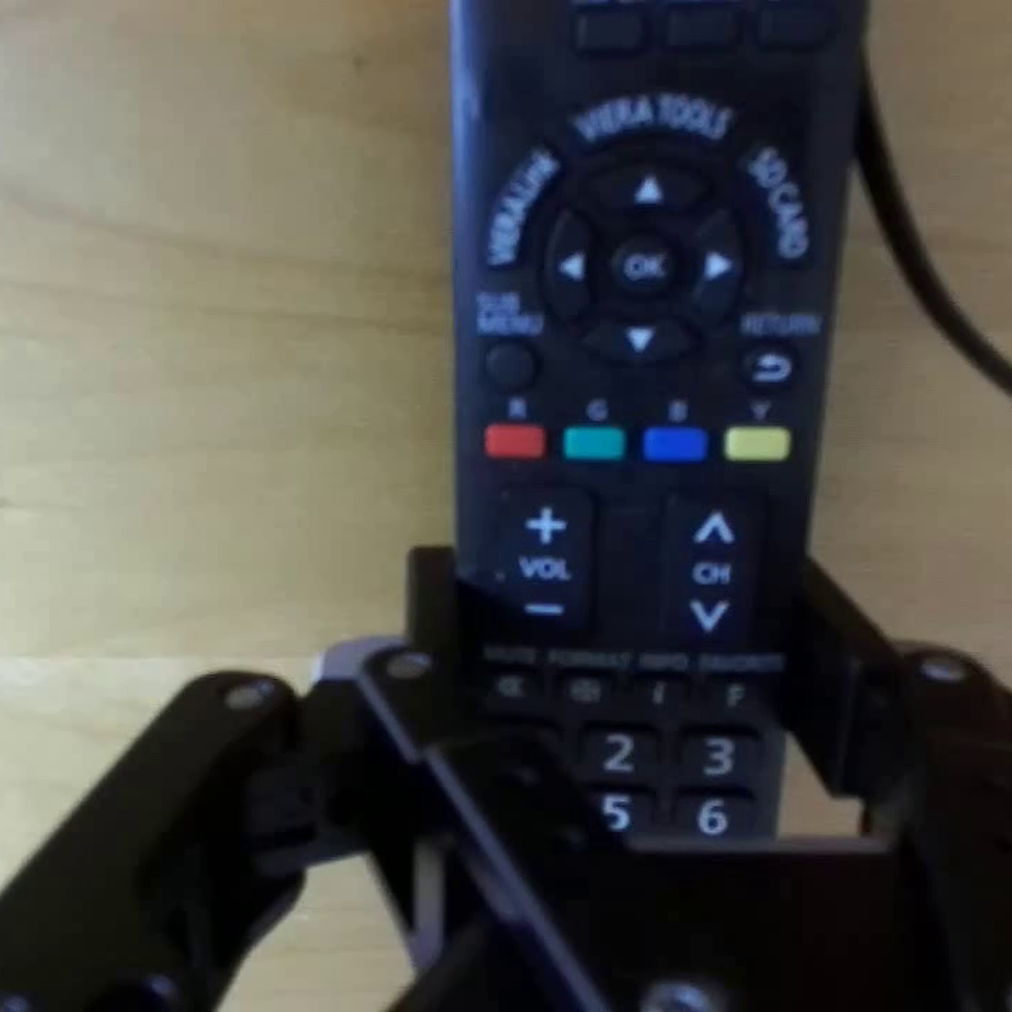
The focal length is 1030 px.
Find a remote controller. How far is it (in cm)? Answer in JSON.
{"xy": [655, 114], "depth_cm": 12.1}
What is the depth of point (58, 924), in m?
0.084
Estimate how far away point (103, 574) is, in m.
0.181
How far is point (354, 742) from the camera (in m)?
0.118
